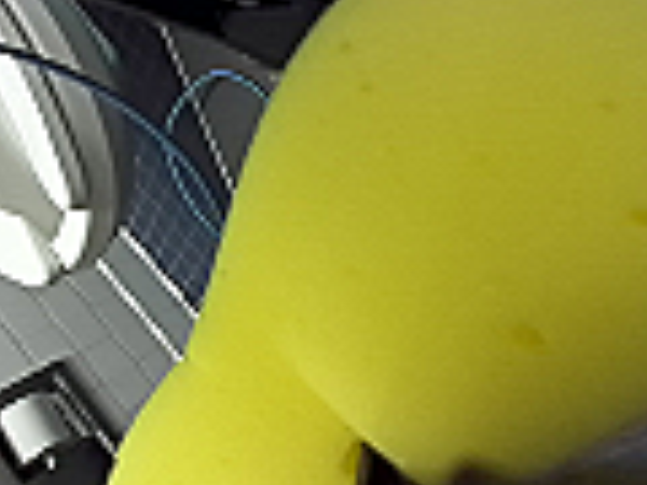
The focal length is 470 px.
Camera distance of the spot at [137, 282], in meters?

1.080

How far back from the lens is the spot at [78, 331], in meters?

0.974

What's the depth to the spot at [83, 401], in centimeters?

89.1

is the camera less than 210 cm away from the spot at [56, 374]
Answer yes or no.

Yes

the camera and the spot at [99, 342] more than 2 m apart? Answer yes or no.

No

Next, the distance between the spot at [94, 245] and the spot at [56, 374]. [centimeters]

49.9

